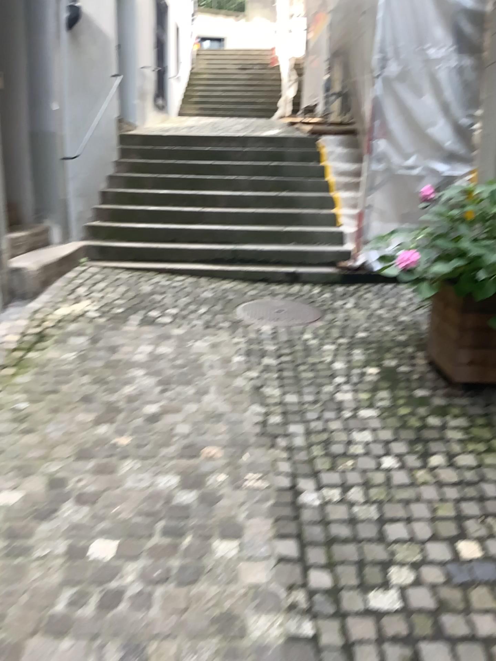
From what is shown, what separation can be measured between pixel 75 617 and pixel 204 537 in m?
0.52

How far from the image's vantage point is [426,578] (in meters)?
1.82

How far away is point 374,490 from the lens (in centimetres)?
226

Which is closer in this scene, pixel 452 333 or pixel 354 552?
pixel 354 552

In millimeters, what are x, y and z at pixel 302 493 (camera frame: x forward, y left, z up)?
(2289, -229, -704)

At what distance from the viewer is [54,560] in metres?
1.88

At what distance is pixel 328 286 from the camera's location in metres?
4.89

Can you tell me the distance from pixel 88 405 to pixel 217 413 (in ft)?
2.22

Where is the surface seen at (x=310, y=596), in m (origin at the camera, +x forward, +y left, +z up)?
(1.79, -0.20, -0.88)

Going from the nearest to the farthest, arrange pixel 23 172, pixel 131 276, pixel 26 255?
1. pixel 23 172
2. pixel 26 255
3. pixel 131 276

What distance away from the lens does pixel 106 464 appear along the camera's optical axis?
2398mm

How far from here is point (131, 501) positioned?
2182 millimetres

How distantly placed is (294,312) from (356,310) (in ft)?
1.60

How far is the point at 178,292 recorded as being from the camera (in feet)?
15.1

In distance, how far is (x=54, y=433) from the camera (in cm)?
263

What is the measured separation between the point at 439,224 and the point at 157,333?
1.97 meters

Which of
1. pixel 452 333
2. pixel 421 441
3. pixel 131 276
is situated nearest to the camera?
pixel 421 441

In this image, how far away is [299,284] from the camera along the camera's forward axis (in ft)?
16.3

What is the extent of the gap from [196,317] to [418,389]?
175 cm

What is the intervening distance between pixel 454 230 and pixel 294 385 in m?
1.21

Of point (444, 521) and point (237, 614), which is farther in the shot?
point (444, 521)

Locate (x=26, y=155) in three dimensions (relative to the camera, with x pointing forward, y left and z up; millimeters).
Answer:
(3750, 1501, 1143)
